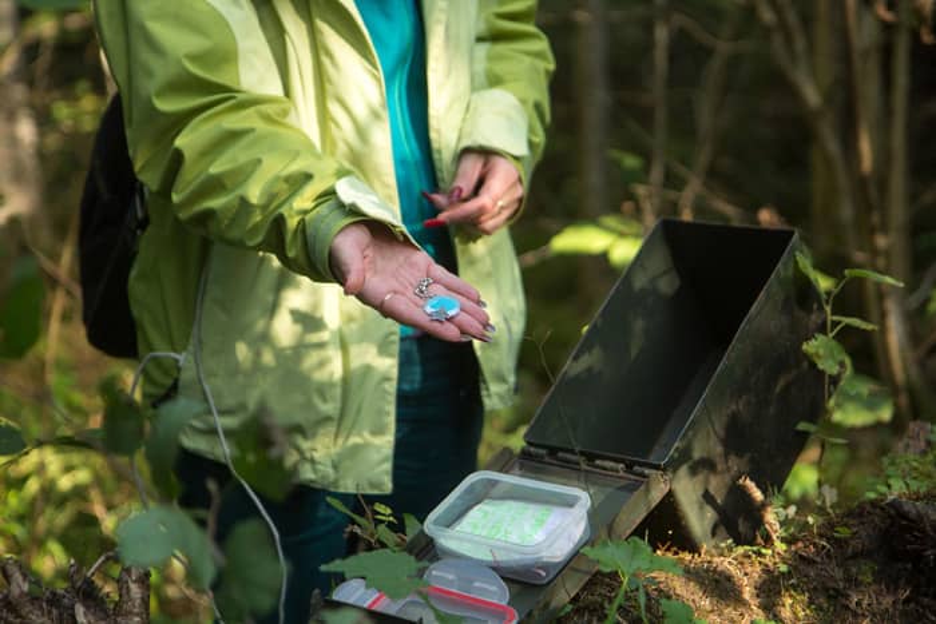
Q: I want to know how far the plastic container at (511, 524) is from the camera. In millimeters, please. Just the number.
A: 1471
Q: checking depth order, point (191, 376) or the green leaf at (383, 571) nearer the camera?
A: green leaf at (383, 571)
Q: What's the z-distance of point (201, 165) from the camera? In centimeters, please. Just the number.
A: 158.9
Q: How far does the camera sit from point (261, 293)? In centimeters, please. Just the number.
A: 176.0
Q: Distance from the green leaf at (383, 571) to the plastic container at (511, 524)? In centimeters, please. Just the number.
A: 17.8
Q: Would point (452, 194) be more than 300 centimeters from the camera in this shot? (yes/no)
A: No.
